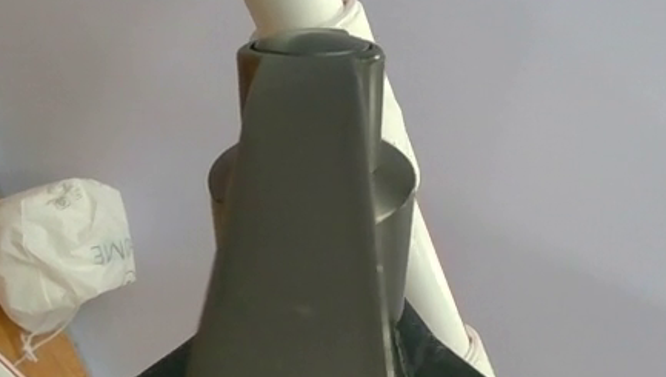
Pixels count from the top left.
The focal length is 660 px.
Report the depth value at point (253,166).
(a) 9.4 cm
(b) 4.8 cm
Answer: (a)
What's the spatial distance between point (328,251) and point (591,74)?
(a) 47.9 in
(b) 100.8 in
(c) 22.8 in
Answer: (c)
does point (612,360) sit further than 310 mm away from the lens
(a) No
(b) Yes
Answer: (b)
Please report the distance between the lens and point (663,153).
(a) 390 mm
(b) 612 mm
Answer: (b)
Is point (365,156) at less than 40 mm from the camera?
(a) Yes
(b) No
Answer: (b)
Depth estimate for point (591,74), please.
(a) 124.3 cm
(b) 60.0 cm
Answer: (b)
